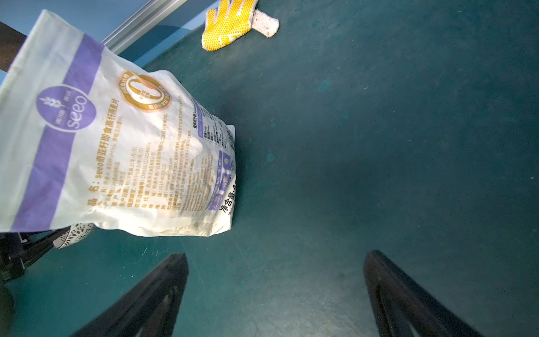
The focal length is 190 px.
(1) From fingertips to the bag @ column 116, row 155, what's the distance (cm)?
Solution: Roughly 13.9cm
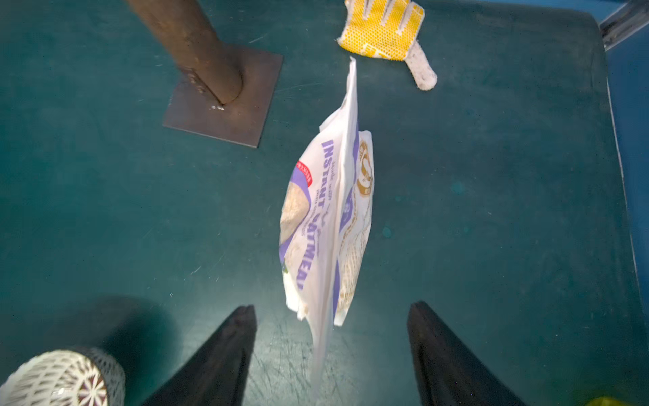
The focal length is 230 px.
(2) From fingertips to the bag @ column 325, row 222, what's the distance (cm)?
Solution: Roughly 5.8cm
